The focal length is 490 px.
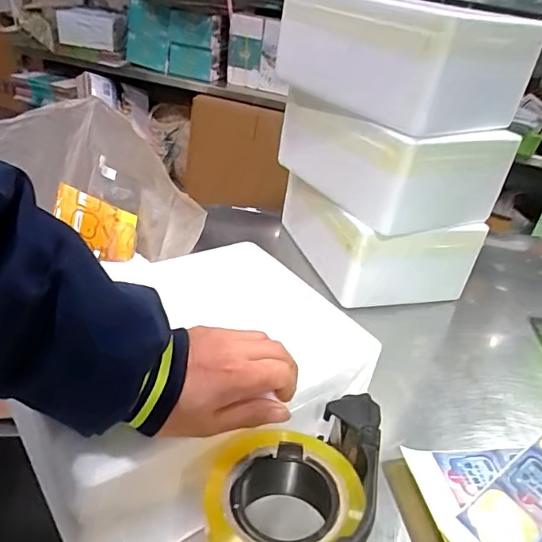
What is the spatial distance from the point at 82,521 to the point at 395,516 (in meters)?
0.288

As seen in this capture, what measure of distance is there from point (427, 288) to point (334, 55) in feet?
1.320

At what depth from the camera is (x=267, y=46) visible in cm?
249.9

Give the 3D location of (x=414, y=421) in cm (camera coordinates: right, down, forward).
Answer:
(16.5, 17.4, 57.0)

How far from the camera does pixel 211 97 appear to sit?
252.1cm

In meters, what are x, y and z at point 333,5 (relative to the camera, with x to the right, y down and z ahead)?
(0.081, -0.341, 0.634)

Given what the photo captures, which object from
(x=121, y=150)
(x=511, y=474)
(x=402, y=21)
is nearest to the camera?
(x=511, y=474)

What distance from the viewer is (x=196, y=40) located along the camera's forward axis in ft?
8.045

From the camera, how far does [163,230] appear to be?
92.1cm

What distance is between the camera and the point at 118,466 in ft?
1.041

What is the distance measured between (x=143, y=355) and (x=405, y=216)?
0.527m

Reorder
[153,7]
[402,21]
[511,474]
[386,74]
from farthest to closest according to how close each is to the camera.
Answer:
[153,7] > [386,74] > [402,21] > [511,474]

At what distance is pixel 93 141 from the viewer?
91.1cm

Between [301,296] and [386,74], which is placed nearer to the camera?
[301,296]

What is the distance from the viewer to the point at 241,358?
1.126 feet

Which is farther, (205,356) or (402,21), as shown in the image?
(402,21)

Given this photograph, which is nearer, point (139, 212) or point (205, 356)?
point (205, 356)

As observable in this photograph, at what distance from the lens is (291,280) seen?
556mm

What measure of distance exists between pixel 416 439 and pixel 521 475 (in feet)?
0.366

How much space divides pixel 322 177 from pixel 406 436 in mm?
419

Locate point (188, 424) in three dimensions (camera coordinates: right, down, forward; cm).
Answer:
(-5.5, 10.4, 33.3)

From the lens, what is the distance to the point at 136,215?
987 millimetres

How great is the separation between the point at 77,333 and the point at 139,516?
161 millimetres
